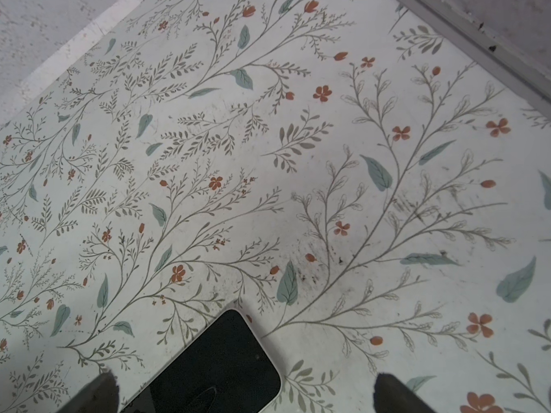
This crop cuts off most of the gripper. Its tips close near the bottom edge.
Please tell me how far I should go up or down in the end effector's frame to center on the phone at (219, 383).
down by 10.6 cm
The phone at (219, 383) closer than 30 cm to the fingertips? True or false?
true
